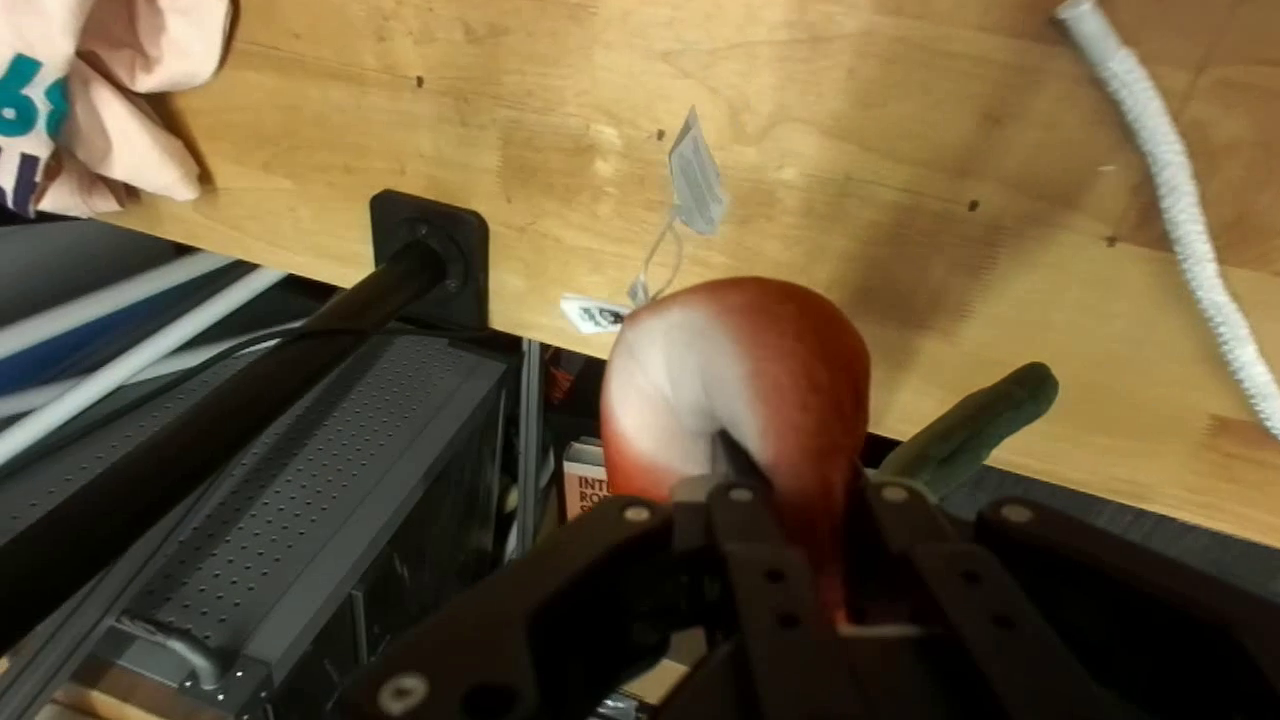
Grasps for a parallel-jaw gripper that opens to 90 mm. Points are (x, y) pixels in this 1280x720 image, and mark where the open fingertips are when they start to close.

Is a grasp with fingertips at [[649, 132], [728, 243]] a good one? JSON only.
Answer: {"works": true}

